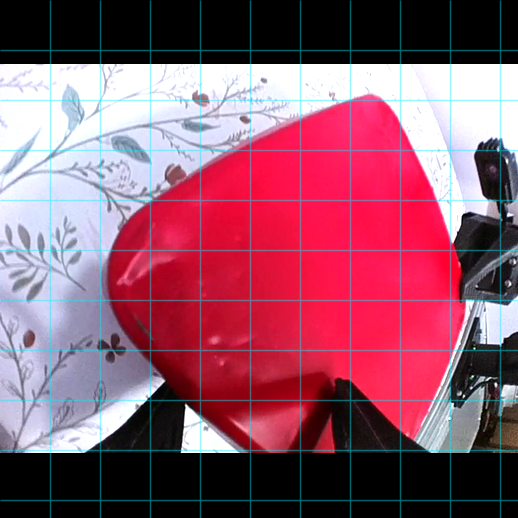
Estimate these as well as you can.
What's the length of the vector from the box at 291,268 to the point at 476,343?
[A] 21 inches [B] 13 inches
A

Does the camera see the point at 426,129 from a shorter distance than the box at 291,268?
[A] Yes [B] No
B

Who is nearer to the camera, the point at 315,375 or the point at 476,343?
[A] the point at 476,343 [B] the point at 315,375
B

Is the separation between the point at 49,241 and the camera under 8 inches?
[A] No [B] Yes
B

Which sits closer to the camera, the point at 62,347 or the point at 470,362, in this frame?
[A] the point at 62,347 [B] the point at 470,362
A

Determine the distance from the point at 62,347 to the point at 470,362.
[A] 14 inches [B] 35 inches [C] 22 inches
C

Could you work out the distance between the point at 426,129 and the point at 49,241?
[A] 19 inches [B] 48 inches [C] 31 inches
A

